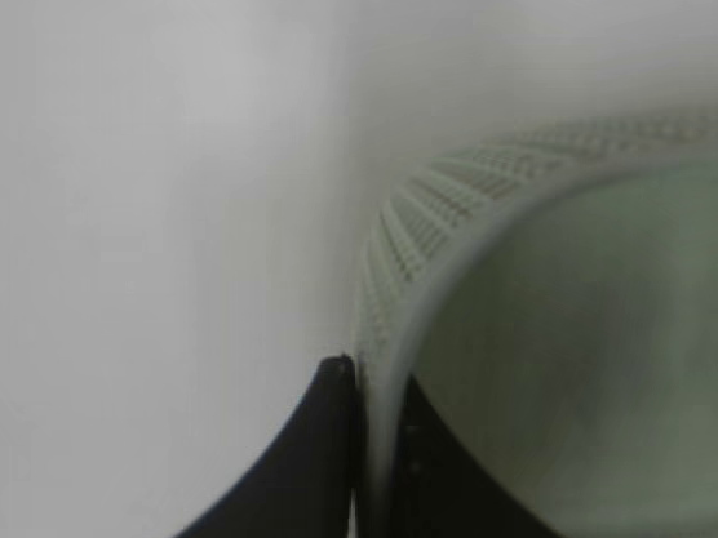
Prompt: Assess if the spot at (199,0) is at a larger distance from the camera than the spot at (204,250).
Response: No

Prompt: Less than 31 centimeters between the lens and the spot at (236,32)?
Response: Yes

Prompt: Distance of the spot at (571,192) from the lens? Give it in centimeters.
Response: Roughly 17.8 centimeters

Prompt: What is the depth value of the spot at (127,88)? Give it in centimeters.
Response: Roughly 18.9 centimeters

Prompt: I want to know how far the spot at (616,454) is from the camera. Give it in centimeters.
Response: Roughly 20.0 centimeters

Prompt: depth from camera for the spot at (16,253)
Give it in centimeters.
Response: Roughly 20.6 centimeters

Prompt: Give the 3D distance separating the spot at (127,88) and the spot at (204,250). Give it in centimeters.
Response: Roughly 5.7 centimeters

Prompt: What is the distance between the spot at (616,454) and the spot at (571,192), measured point to point? Give it in centimeters.
Response: Roughly 8.3 centimeters

